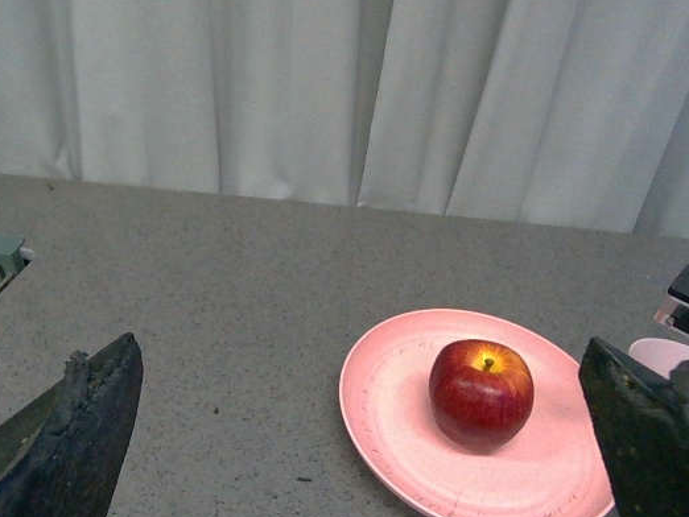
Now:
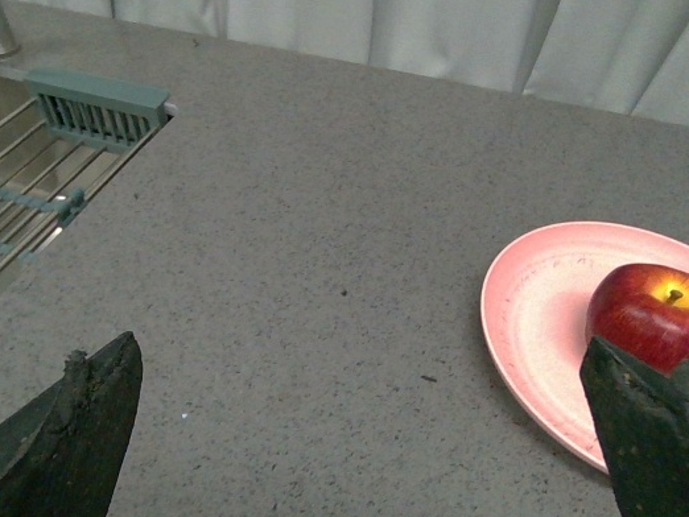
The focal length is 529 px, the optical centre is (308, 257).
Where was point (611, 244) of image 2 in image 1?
[443, 327]
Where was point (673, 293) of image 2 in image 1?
[487, 361]
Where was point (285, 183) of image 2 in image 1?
[150, 313]
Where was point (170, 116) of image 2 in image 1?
[27, 261]
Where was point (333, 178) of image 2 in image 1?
[195, 302]
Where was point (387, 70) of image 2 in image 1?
[238, 197]
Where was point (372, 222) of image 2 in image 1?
[236, 338]
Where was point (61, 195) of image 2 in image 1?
out of view
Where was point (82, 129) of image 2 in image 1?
out of view
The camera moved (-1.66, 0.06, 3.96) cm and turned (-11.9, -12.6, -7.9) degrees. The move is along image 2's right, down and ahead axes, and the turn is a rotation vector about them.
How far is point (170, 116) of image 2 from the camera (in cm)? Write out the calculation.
In image 1: (27, 261)
Lens distortion: small
With the camera's turn undone = (27, 261) rotated by (11.9, 12.6, 7.9) degrees = (167, 125)
Parallax in y = 125 - 116 = 9 px, too small to triangulate
Estimated depth: about 64.9 cm
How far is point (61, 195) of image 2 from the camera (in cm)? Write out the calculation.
In image 1: out of view, so can't triangulate
Estimated depth: about 61.2 cm
